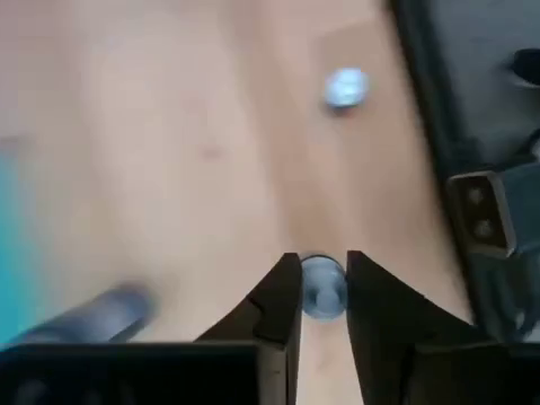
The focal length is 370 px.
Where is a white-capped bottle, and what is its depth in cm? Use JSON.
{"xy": [321, 285], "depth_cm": 9.7}
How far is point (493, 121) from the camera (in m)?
0.221
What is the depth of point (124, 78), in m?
0.224
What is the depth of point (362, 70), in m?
0.224
